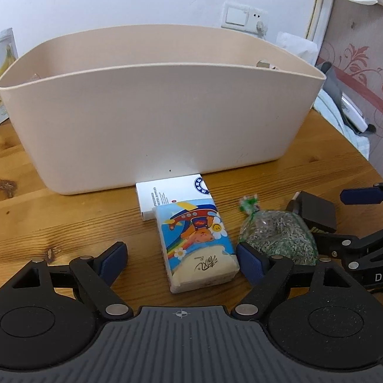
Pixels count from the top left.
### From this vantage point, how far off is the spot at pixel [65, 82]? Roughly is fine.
About 4 in.

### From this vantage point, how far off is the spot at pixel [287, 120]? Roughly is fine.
About 7 in.

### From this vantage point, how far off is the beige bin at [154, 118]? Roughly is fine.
About 5 in.

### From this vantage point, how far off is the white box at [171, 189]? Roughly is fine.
About 7 in.

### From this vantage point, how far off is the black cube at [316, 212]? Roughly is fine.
About 7 in.

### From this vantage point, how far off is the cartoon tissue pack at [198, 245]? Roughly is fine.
About 6 in.

